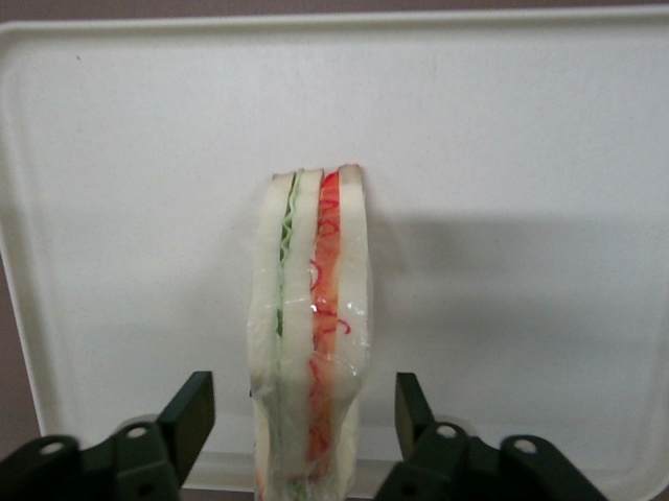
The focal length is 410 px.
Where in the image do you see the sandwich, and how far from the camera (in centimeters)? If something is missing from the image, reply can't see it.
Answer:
(312, 312), 17 cm
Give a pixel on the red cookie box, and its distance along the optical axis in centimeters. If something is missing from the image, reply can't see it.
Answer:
can't see it
